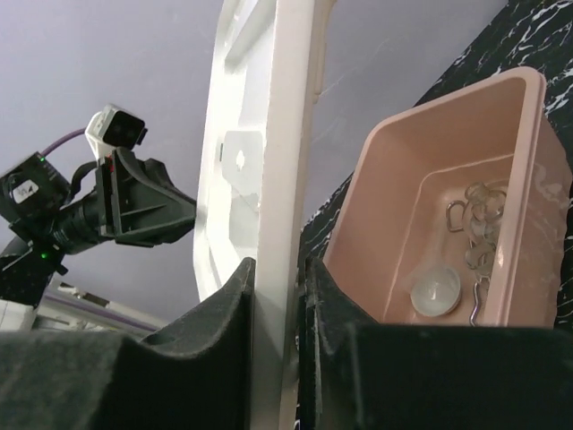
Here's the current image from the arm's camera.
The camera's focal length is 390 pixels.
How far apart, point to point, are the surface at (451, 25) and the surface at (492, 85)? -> My estimate is 39.5 centimeters.
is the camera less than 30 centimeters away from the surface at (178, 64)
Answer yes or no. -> no
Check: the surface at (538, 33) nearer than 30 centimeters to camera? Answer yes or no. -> no
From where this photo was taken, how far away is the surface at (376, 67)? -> That's 70.9 centimeters.
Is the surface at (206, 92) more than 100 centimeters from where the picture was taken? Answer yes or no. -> no
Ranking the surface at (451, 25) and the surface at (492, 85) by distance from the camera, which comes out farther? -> It's the surface at (451, 25).
